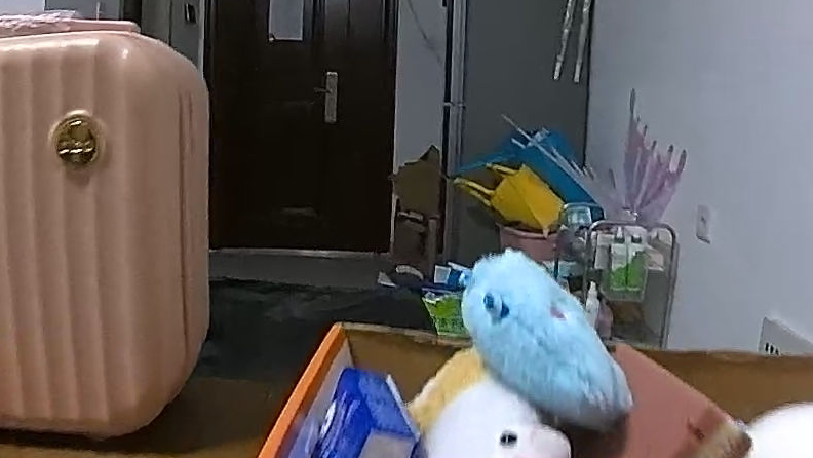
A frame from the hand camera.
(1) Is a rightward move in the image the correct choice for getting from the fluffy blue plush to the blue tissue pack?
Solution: No
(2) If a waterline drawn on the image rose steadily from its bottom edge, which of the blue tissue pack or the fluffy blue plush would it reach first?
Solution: The blue tissue pack
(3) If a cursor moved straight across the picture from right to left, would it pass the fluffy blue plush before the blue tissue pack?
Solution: Yes
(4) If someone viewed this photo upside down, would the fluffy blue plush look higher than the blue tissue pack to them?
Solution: No
